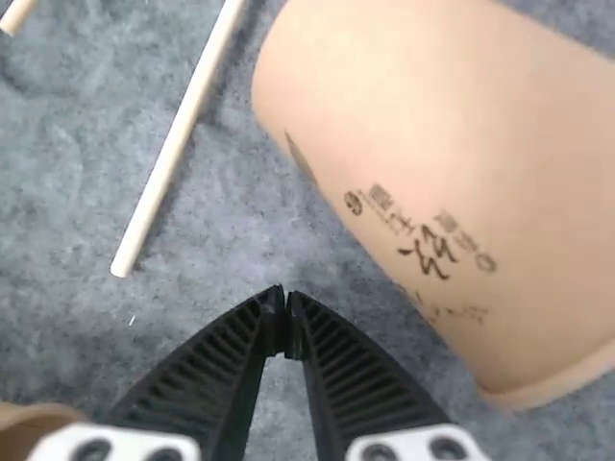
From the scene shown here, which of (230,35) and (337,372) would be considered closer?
(337,372)

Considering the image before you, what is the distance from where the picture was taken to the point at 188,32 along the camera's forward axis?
143mm

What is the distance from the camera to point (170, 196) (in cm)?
13.9

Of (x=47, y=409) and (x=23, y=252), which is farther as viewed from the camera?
(x=23, y=252)

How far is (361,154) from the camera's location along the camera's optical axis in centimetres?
8.6

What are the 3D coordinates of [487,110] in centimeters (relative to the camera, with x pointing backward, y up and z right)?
(-7.5, 2.1, 2.9)

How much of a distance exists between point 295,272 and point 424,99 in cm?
7.2

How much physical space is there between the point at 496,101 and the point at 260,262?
84 mm

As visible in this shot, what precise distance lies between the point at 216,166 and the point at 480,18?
88 millimetres

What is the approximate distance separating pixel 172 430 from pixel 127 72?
0.12 metres

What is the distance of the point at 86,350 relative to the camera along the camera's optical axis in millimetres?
136

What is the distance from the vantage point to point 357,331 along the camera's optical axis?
10.8 centimetres

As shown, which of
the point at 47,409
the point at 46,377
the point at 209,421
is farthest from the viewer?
the point at 46,377

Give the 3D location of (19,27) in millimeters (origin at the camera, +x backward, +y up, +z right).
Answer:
(-145, 69, -101)

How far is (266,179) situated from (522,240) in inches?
3.32

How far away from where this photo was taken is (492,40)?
0.08m

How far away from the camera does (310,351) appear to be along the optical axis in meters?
0.10

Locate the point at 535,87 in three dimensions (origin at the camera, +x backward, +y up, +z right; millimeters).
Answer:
(-73, 24, 37)

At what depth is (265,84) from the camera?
0.10 metres

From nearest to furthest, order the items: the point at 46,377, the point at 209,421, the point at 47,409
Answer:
the point at 209,421 < the point at 47,409 < the point at 46,377

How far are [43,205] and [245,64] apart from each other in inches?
3.13

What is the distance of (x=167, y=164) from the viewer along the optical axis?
0.447 feet

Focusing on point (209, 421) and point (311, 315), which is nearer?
point (209, 421)
